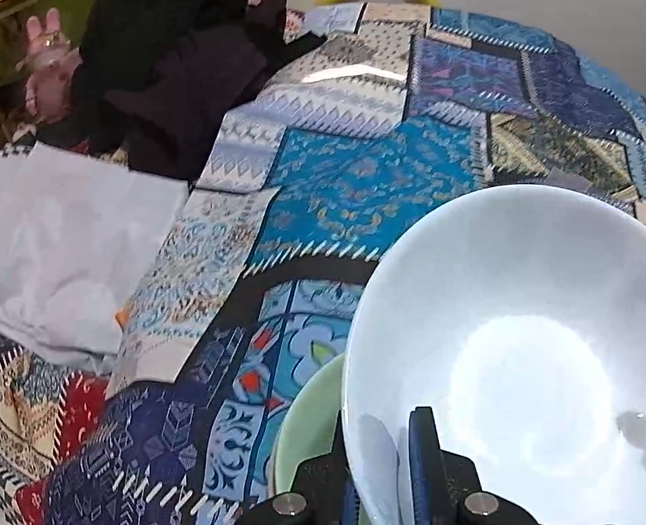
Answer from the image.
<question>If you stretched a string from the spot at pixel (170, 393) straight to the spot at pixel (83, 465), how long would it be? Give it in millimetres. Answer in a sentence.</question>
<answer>The spot at pixel (83, 465) lies at a distance from the spot at pixel (170, 393) of about 88 mm.</answer>
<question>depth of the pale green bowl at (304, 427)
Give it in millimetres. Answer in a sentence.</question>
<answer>The distance from the camera to the pale green bowl at (304, 427) is 173 mm.</answer>
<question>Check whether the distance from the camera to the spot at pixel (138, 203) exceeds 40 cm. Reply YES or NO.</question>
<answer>YES.</answer>
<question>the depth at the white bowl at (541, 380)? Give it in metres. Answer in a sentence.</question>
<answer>The camera sees the white bowl at (541, 380) at a depth of 0.139 m.</answer>
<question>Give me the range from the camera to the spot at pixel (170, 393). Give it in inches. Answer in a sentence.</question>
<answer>The spot at pixel (170, 393) sits 10.0 in from the camera.</answer>
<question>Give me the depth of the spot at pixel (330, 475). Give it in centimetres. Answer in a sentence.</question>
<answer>From the viewpoint of this photo, the spot at pixel (330, 475) is 8.5 cm away.</answer>
